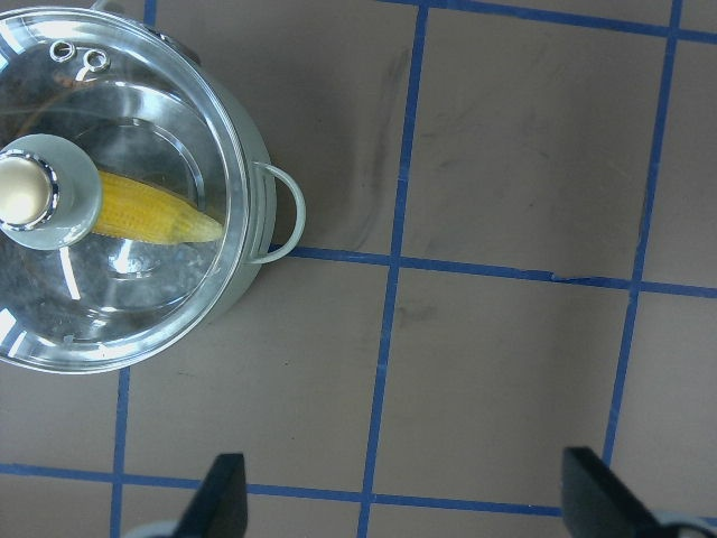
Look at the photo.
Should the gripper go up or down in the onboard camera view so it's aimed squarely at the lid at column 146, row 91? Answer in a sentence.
Go up.

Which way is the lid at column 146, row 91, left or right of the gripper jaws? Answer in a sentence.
The answer is left.

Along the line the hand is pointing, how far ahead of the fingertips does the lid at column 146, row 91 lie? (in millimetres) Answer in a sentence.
That'd be 245 mm.

